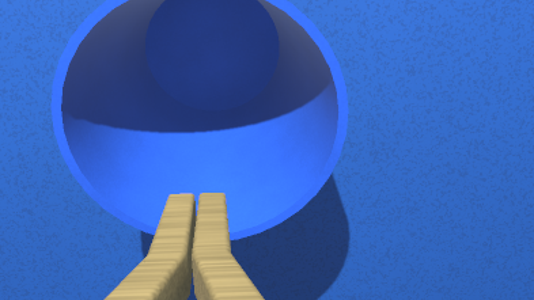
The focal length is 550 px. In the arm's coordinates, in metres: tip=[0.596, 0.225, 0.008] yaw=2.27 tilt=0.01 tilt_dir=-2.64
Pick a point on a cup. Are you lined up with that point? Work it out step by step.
Cup: pixel (200, 102)
Spot straight below the gripper: (214, 86)
Offset right in the picture ≈ -0.007 m
Offset up in the picture ≈ -0.007 m
Picture right, in the arm's axes = (cos(yaw), sin(yaw)) = (cos(2.27), sin(2.27)) = (-0.644, 0.765)
Picture up, in the arm's axes = (-sin(yaw), cos(yaw)) = (-0.765, -0.644)
Move = offset right × picture right + offset up × picture up = -0.007 × (-0.644, 0.765) + (-0.007) × (-0.765, -0.644) = (0.010, -0.001) m
New position = tip + move = (0.596, 0.225) + (0.010, -0.001) = (0.606, 0.224) m
Distance to move = √(0.010² + (-0.001)²) = 0.010 m
Lined up (within 0.02 m)? 0.010 < 0.02, so yes
